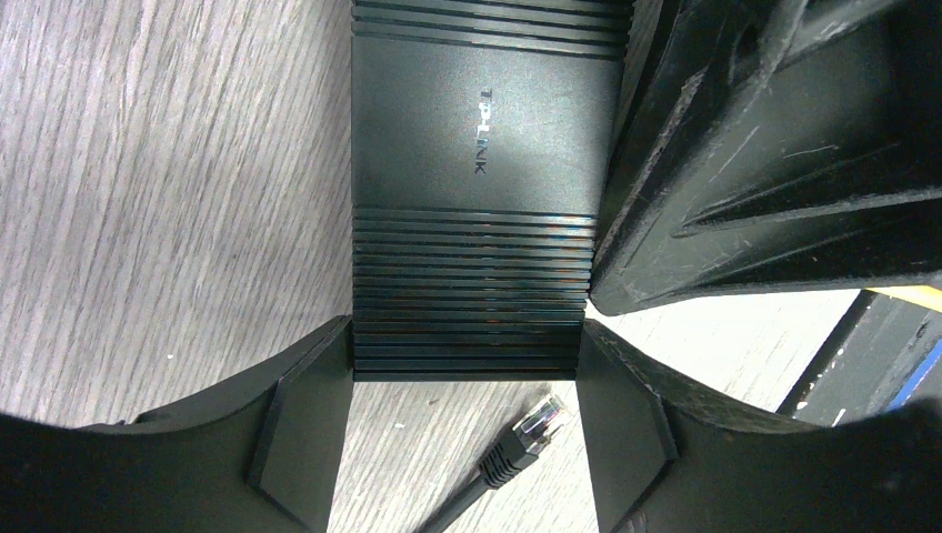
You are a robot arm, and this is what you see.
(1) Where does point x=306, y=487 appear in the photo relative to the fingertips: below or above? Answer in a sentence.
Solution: In the photo, point x=306, y=487 is below the fingertips.
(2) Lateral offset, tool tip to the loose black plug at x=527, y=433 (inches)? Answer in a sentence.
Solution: The left-right offset of the loose black plug at x=527, y=433 with respect to the end effector is 1.0 in to the right.
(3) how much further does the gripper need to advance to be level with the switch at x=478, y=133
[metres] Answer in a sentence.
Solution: Along the tool axis, the switch at x=478, y=133 sits beyond the tool tip by 0.018 m.
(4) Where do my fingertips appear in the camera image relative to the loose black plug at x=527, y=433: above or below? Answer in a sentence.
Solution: The fingertips appear above the loose black plug at x=527, y=433 in the camera image.
